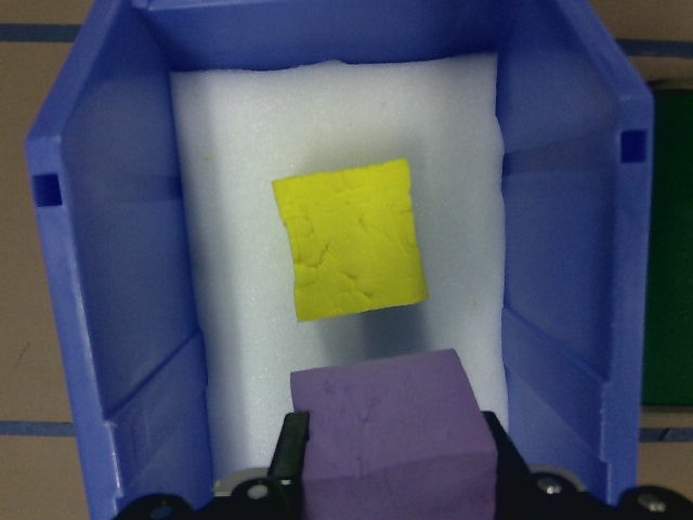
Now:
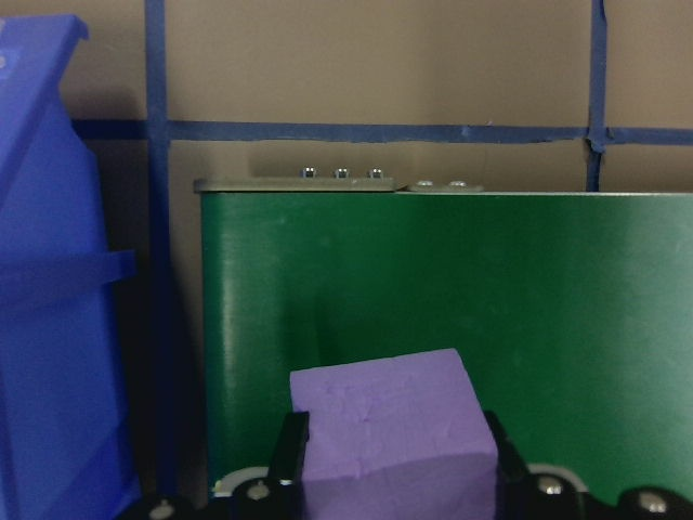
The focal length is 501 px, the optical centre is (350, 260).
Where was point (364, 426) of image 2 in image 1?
moved
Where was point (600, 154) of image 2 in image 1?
out of view
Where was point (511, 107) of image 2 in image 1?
out of view
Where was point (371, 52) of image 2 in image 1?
out of view
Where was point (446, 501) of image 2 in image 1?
moved
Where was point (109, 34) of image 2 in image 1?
out of view
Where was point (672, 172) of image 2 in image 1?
out of view
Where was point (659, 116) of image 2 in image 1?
out of view
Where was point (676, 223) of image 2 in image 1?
out of view
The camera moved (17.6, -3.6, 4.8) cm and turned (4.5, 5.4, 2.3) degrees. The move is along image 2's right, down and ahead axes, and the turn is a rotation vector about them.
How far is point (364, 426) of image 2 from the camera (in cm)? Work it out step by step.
In image 1: it moved, so can't triangulate
Estimated depth ≈ 14.2 cm
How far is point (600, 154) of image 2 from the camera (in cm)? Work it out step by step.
In image 1: out of view, so can't triangulate
Estimated depth ≈ 28.7 cm
